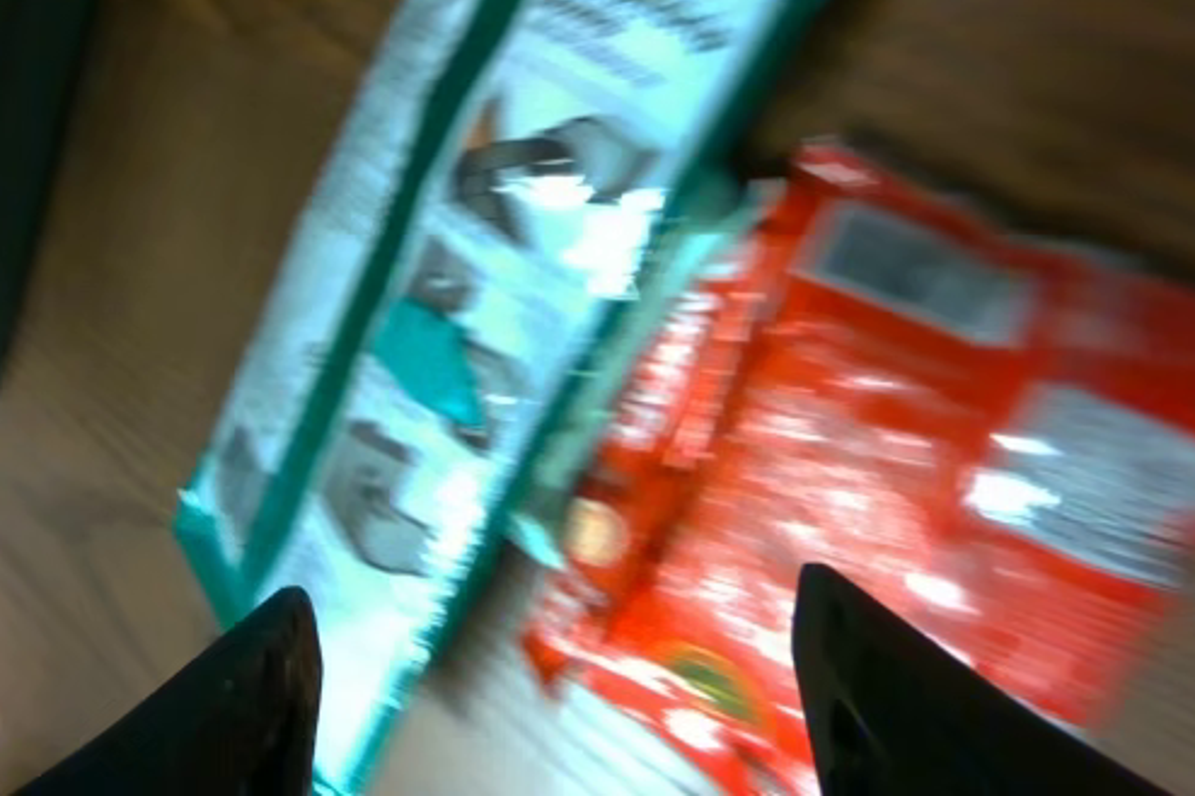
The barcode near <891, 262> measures 19 millimeters across.
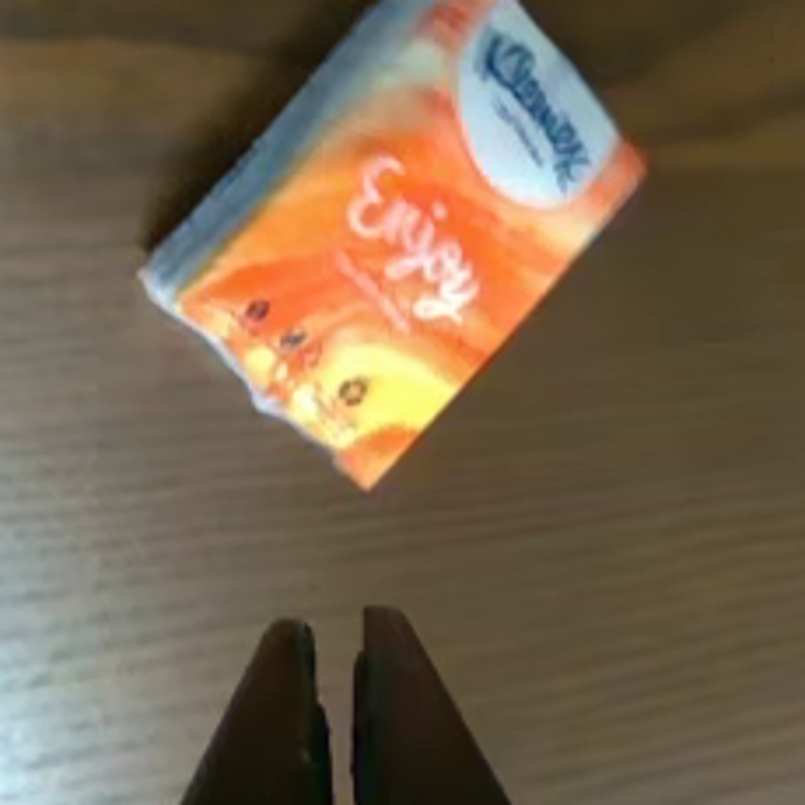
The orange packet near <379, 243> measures 73 millimeters across.
